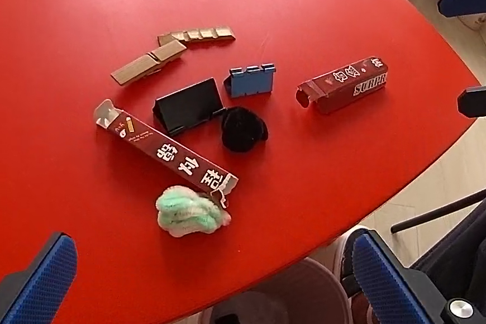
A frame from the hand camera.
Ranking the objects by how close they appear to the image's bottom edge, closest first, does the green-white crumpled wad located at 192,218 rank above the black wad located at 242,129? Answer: yes
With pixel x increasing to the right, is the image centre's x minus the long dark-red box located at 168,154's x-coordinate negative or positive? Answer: positive
